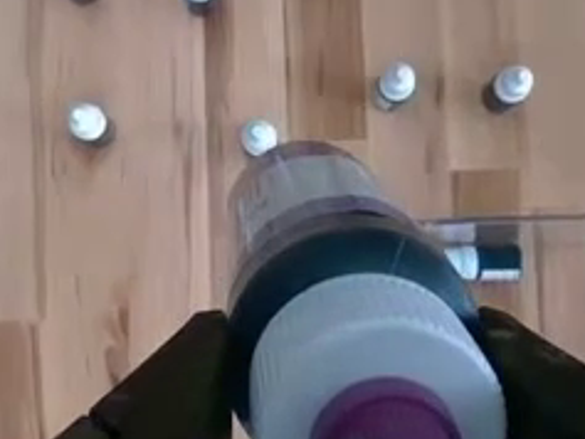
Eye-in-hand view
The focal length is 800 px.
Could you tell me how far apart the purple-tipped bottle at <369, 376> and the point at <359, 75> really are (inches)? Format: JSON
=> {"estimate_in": 14.7}
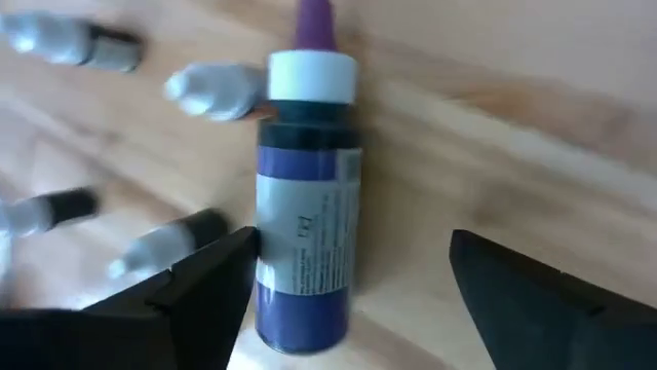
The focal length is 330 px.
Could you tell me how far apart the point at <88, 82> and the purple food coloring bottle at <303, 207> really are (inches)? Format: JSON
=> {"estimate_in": 6.4}
